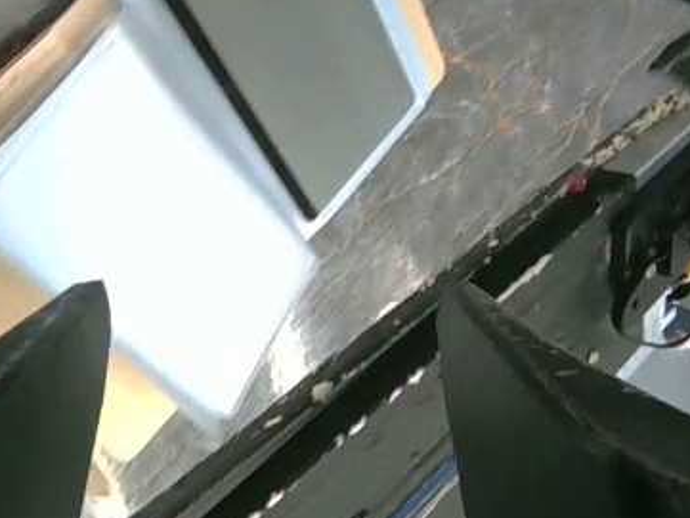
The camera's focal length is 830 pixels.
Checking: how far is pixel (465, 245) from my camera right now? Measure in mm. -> 325 millimetres
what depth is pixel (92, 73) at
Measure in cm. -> 17 centimetres
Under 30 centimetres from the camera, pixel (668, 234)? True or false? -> false
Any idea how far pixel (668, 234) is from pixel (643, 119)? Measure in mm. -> 62 millimetres
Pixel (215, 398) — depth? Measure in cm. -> 21 centimetres
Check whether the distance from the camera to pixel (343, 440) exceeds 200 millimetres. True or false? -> true
